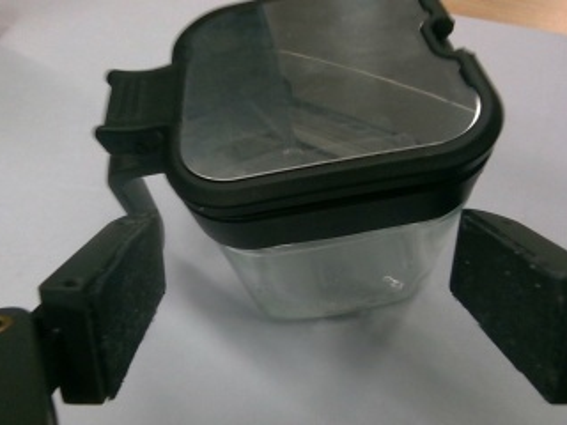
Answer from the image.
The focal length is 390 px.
- what is distance of the point at 438,100 to the camera
- 87 mm
- depth from camera for the point at 523,112
- 190 mm
- Checking: how far is the point at 390,192 from my camera right now?
- 83 mm
- How far is it from the point at 523,112 over to the point at 29,29?
- 366 mm
- What's the distance from my viewpoint to the point at 29,29?
- 313 mm
